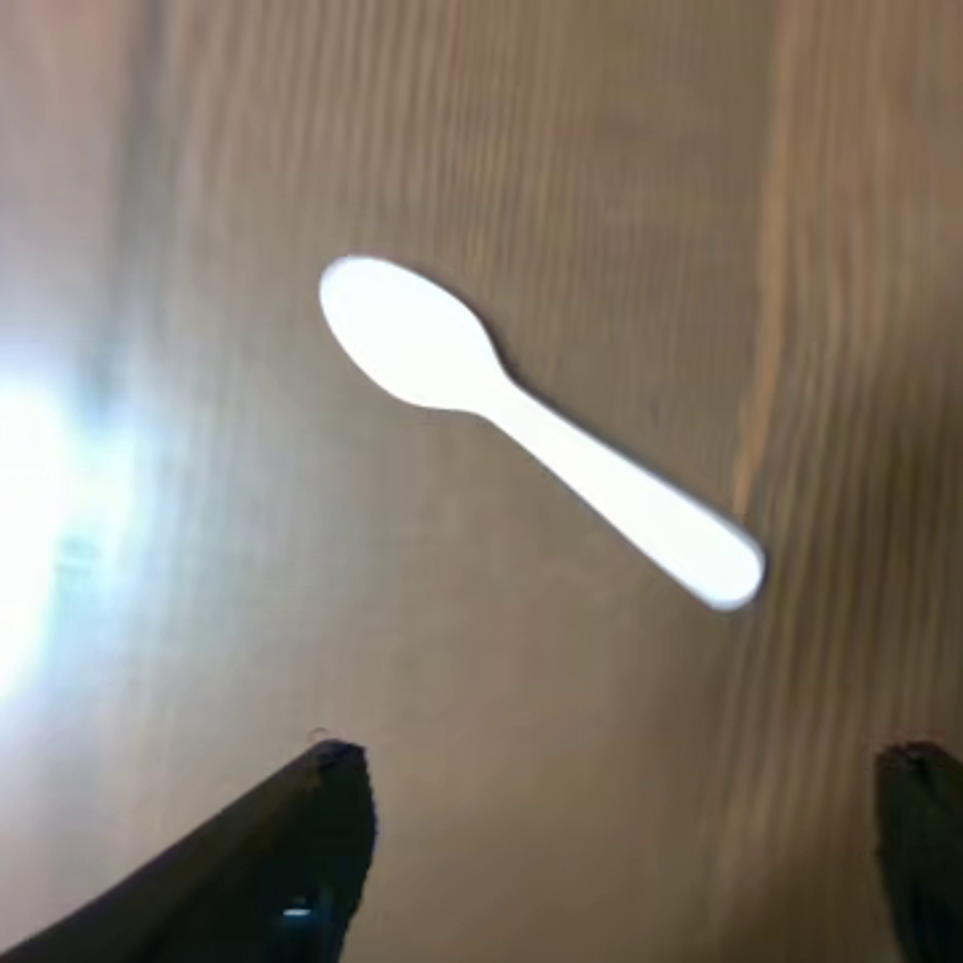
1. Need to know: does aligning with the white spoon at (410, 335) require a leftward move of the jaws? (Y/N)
Y
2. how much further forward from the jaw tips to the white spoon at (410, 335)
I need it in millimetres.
Still 180 mm.
